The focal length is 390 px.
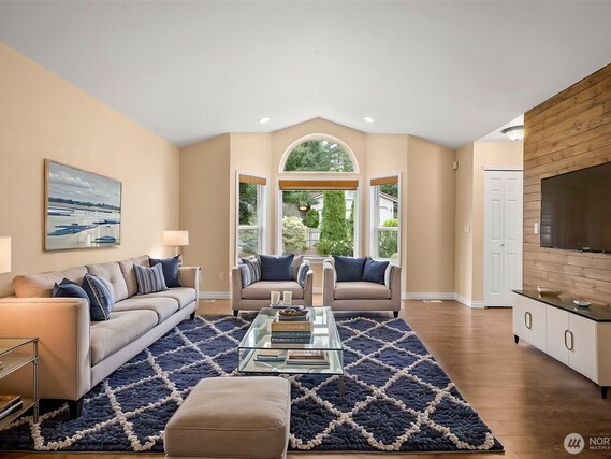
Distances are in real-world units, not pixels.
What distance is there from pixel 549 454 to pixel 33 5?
4.30 metres

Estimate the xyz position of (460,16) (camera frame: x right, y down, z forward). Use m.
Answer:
(1.23, -1.70, 3.05)

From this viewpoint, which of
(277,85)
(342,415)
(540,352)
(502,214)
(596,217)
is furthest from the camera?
(502,214)

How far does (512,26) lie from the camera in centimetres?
303

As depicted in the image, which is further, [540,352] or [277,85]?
[277,85]

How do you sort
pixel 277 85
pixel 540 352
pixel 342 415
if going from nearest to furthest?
1. pixel 342 415
2. pixel 540 352
3. pixel 277 85

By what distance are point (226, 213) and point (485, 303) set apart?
434 cm

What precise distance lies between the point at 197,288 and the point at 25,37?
316 centimetres

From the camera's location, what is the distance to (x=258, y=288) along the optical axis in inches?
199

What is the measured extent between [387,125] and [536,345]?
3.81 m

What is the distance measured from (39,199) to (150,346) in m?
1.71

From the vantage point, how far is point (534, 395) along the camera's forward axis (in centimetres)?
284

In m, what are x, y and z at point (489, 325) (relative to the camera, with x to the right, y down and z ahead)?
(2.34, 1.22, 4.87)

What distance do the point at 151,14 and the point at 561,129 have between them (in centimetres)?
389

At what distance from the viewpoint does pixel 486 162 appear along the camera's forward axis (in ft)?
19.3

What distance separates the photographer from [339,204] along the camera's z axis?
23.0 ft

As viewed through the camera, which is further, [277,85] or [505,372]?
[277,85]

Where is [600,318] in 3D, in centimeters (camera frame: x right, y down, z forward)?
(217, 65, 278)

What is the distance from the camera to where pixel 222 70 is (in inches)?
169

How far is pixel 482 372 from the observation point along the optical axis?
329 centimetres

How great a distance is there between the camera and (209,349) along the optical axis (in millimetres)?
3854

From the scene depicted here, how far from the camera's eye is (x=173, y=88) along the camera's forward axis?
176 inches

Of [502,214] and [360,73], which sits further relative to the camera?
[502,214]
